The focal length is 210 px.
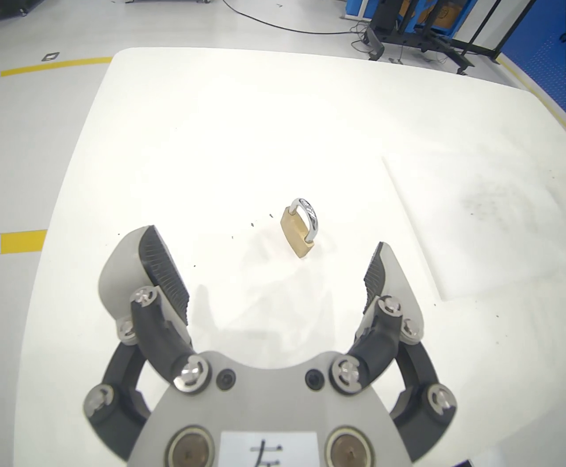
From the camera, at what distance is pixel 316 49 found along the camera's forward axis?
1836mm

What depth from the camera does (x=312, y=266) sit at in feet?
0.731

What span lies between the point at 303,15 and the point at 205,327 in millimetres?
3144

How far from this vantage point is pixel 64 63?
59.10 inches

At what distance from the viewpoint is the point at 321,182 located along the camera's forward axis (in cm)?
26.8

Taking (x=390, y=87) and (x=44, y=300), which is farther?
(x=390, y=87)

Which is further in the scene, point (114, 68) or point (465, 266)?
point (114, 68)

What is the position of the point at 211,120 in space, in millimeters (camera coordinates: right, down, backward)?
(-89, -159, -293)

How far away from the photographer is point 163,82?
31.7 cm

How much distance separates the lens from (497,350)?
8.08 inches

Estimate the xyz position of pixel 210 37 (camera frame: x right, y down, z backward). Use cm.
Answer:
(-57.4, -173.7, -177.2)

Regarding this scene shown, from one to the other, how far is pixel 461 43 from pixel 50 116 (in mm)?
4032

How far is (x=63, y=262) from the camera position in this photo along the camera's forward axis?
0.199m

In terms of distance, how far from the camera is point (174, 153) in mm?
264

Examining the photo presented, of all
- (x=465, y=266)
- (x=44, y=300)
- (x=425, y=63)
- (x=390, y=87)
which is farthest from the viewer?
(x=425, y=63)

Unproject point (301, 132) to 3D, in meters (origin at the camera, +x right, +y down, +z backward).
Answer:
(0.038, -0.146, -0.301)

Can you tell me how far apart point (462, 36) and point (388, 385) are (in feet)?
12.578

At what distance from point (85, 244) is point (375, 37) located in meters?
2.448

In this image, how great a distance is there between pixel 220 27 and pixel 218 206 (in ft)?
8.330

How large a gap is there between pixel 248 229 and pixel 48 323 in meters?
0.205

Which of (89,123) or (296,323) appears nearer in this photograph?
(296,323)

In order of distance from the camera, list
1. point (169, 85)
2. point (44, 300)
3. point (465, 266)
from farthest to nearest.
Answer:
point (169, 85), point (465, 266), point (44, 300)

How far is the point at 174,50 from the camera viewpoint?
352 mm
